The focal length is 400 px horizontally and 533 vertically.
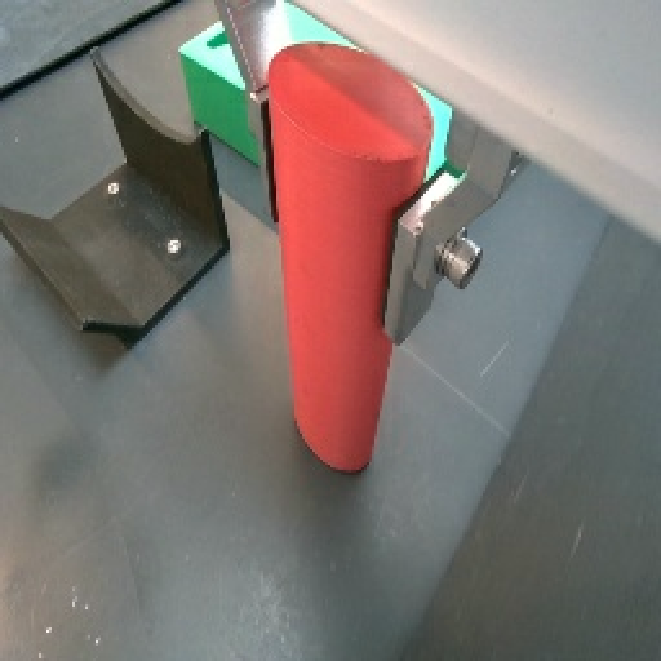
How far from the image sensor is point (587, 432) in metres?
0.19

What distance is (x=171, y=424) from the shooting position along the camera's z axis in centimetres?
23.4

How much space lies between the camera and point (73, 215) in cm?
30.4

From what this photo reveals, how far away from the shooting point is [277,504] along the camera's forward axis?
0.21 meters

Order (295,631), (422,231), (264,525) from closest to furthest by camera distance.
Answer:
(422,231)
(295,631)
(264,525)

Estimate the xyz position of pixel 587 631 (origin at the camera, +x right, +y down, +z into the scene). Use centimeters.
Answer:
(9.1, 7.8, 13.7)

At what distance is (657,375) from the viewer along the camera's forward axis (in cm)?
18.6

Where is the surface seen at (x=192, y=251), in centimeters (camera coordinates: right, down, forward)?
(-9.3, -4.2, 28.6)

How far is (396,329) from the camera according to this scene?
5.50 inches

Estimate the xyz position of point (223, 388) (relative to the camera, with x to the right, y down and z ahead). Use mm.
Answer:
(-60, 26, 244)

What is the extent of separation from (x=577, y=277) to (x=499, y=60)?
0.853 ft

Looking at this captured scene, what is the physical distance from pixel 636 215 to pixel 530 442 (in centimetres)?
16.6

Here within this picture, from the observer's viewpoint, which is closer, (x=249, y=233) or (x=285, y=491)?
(x=285, y=491)

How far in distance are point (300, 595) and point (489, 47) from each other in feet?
0.61

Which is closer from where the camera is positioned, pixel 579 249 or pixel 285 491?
pixel 285 491

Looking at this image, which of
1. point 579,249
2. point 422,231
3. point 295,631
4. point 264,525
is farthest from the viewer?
point 579,249

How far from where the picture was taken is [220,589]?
19.4 cm

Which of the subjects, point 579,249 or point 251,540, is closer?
point 251,540

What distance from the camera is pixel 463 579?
0.592ft

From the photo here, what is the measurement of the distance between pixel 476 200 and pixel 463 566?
138 mm

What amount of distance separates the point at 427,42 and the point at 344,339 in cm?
8.9

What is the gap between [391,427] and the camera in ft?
0.76

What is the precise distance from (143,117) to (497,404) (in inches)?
10.60
